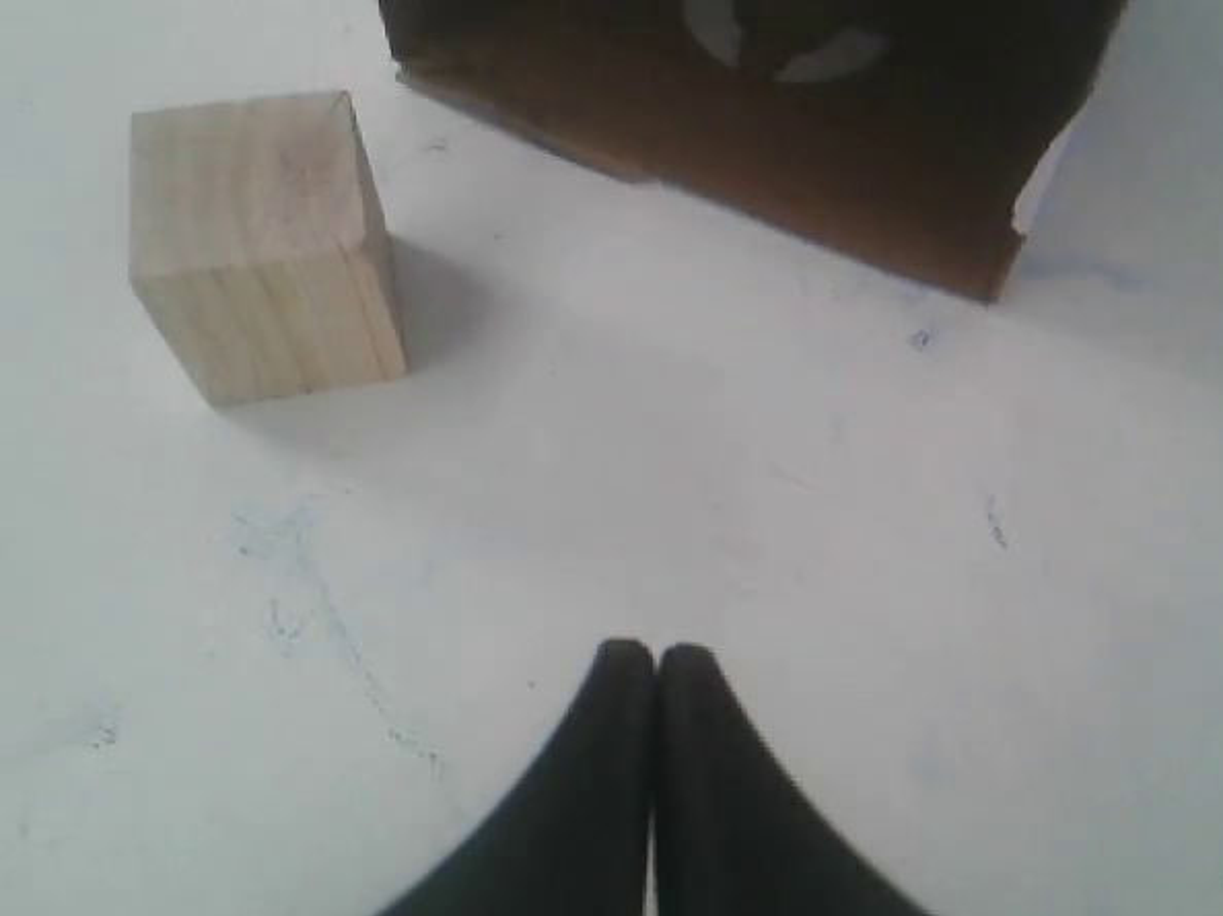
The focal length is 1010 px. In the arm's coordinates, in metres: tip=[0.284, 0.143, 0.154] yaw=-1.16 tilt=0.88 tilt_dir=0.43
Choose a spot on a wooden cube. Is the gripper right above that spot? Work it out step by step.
Wooden cube: pixel (264, 245)
Going straight down, the gripper lands at: (656, 887)
Error right in the picture ≈ -0.101 m
Error up in the picture ≈ 0.146 m
Picture right, in the arm's axes = (cos(yaw), sin(yaw)) = (cos(-1.16), sin(-1.16)) = (0.399, -0.917)
Picture up, in the arm's axes = (-sin(yaw), cos(yaw)) = (0.917, 0.399)
Move = error right · picture right + error up · picture up = -0.101 · (0.399, -0.917) + 0.146 · (0.917, 0.399) = (0.094, 0.151) m
New position = tip + move = (0.284, 0.143) + (0.094, 0.151) = (0.378, 0.294) m
Distance to move = √(0.094² + 0.151²) = 0.178 m
Lined up (within 0.02 m)? 0.178 ≥ 0.02, so no
